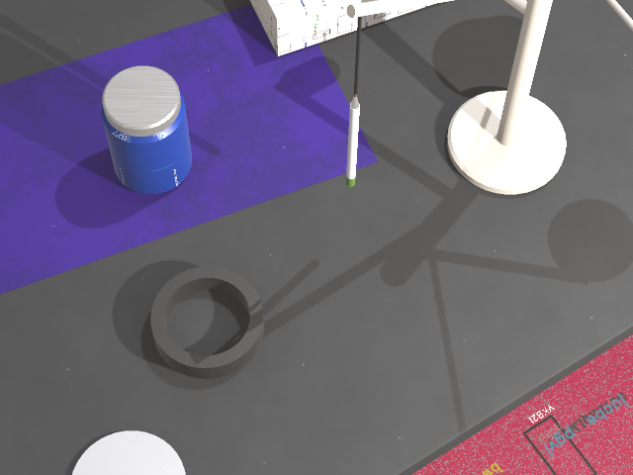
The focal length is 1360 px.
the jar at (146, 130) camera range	3.9 ft
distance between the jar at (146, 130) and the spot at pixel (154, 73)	0.2 ft
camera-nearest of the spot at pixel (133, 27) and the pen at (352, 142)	the pen at (352, 142)
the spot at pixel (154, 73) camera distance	4.0 ft
